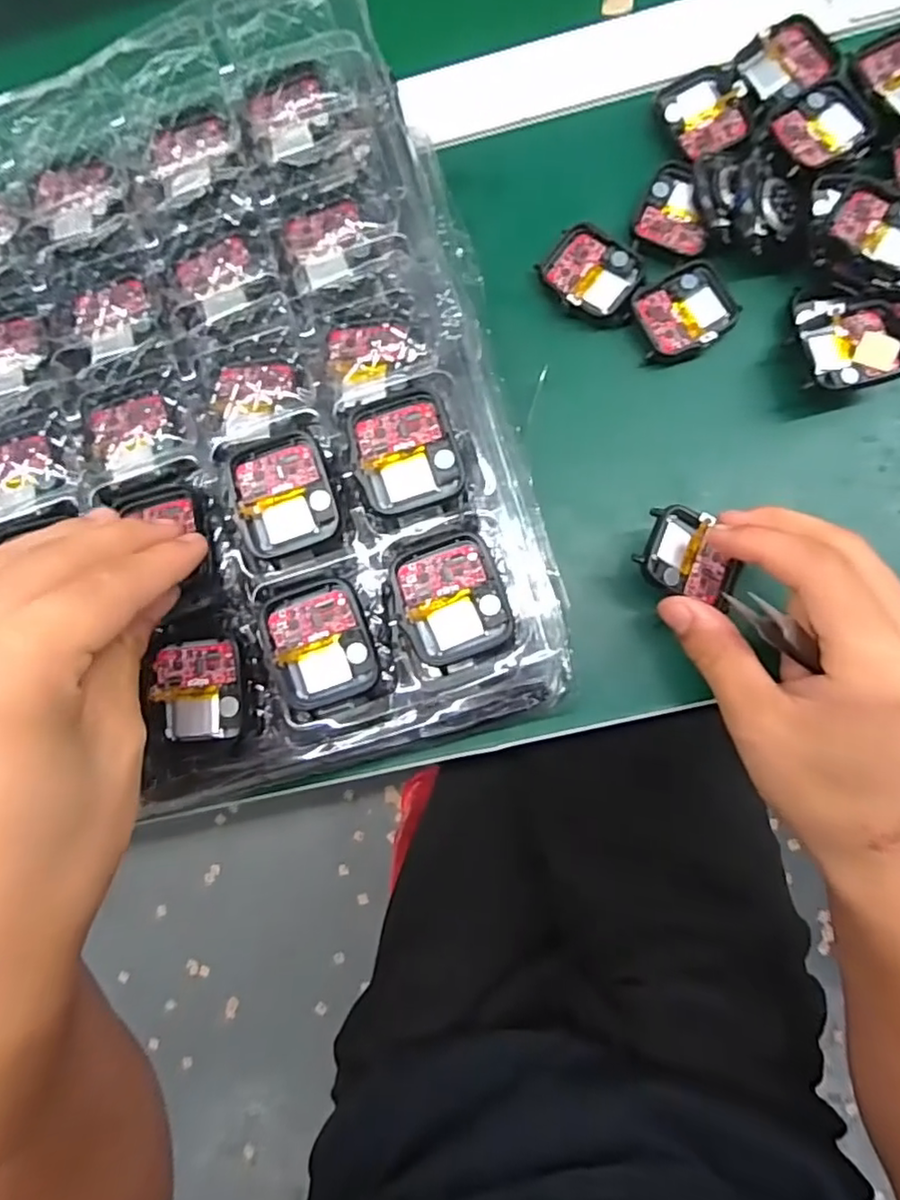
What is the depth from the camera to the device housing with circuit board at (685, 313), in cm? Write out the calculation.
Opposite edges: (645, 361), (740, 306)
Physical size parallel to the image plane ≈ 5.1 cm
Size in the image = √((740 − 645)² + (361 − 306)²) = 110 px
Focal length ≈ 630 px
Distance = focal length × physical size ÷ size in the image = 630 × 5.1 ÷ 110 = 29.2 cm
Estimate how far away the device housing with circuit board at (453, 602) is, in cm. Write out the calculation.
Opposite edges: (431, 548), (471, 658)
Physical size parallel to the image plane ≈ 4.2 cm
Size in the image = √((471 − 431)² + (658 − 548)²) = 117 px
Distance = focal length × physical size ÷ size in the image = 630 × 4.2 ÷ 117 = 22.6 cm
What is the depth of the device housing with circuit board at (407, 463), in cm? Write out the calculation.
Opposite edges: (389, 403), (420, 509)
Physical size parallel to the image plane ≈ 4.0 cm
Size in the image = √((420 − 389)² + (509 − 403)²) = 110 px
Distance = focal length × physical size ÷ size in the image = 630 × 4.0 ÷ 110 = 22.9 cm
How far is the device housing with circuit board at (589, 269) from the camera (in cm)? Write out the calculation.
Opposite edges: (539, 264), (627, 315)
Physical size parallel to the image plane ≈ 4.8 cm
Size in the image = √((627 − 539)² + (315 − 264)²) = 102 px
Distance = focal length × physical size ÷ size in the image = 630 × 4.8 ÷ 102 = 29.6 cm
